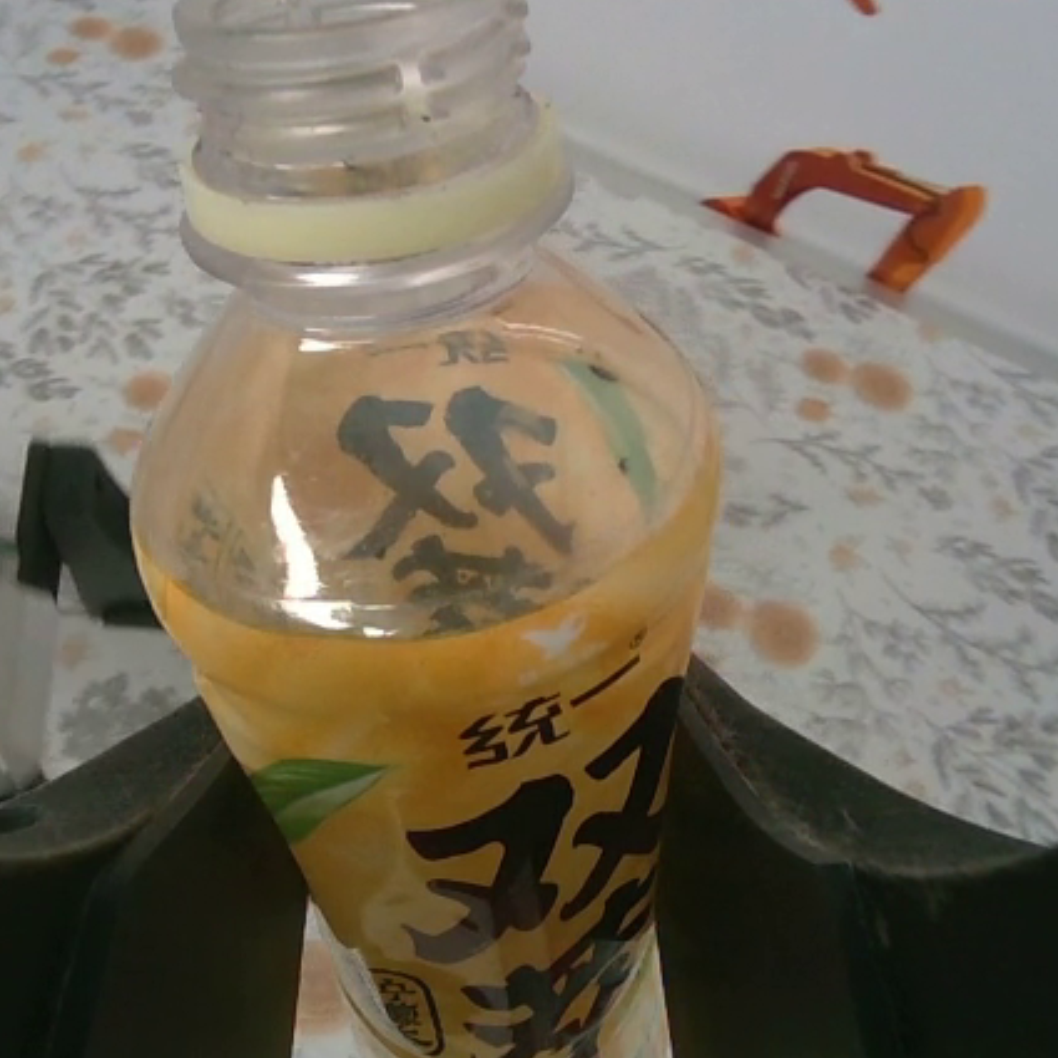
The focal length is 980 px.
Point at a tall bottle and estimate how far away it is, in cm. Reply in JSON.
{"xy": [426, 506], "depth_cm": 7.8}
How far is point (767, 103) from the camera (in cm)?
66.5
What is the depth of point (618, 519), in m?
0.081
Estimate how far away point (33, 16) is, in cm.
76.1
